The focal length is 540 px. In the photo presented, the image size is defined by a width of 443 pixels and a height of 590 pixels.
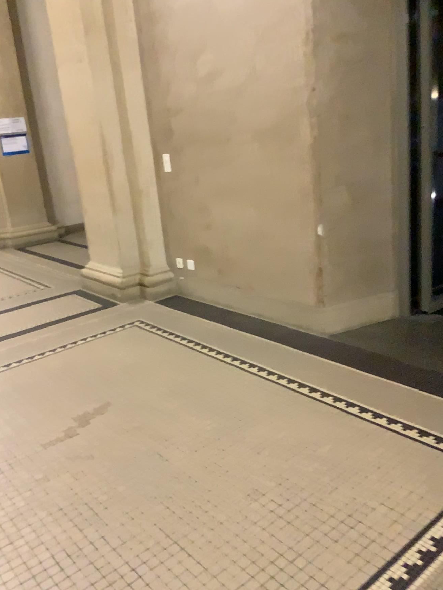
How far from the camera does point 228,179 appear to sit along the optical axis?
3.92m

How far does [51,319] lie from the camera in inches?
174

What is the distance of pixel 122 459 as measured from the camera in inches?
96.6

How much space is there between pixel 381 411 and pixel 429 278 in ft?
4.94

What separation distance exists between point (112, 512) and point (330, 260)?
212 cm

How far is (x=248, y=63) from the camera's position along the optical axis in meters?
3.47

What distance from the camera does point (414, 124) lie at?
3517 millimetres

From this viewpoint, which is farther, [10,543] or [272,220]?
[272,220]

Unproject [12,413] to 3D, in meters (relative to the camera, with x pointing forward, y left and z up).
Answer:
(2.98, 1.14, -0.65)

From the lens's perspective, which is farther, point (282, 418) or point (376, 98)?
point (376, 98)

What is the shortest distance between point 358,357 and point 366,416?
669mm

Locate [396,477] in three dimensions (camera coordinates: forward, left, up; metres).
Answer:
(2.16, -0.69, -0.71)

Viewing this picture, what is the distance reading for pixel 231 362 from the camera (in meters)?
3.36

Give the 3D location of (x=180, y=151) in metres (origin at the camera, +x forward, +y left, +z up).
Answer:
(4.28, 0.33, 1.14)

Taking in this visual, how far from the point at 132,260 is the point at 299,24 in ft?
8.14

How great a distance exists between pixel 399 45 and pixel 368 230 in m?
1.17

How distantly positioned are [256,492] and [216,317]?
2.09 m

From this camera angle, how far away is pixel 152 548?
1.92 metres

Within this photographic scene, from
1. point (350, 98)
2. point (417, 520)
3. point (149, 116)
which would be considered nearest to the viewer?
point (417, 520)

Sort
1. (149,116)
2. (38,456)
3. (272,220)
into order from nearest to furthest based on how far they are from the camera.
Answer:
(38,456) → (272,220) → (149,116)

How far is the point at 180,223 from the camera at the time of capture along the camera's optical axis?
179 inches

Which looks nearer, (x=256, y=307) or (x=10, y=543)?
(x=10, y=543)

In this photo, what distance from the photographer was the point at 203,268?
4479 millimetres
